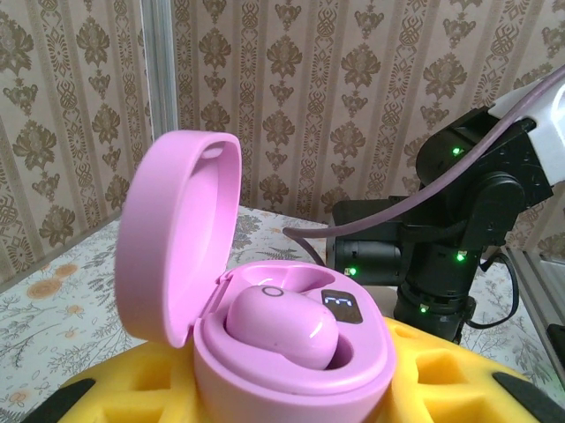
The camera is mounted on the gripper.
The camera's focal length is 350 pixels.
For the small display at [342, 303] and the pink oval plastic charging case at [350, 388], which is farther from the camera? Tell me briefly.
The small display, I'd say.
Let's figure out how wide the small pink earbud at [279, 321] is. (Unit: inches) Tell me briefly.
Maybe 0.5 inches.
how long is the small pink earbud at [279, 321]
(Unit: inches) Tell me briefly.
Roughly 0.9 inches at its longest.
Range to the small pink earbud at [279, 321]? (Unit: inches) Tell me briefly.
Estimated at 2.5 inches.
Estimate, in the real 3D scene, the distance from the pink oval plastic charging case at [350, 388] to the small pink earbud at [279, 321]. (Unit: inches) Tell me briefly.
Looks like 0.7 inches.
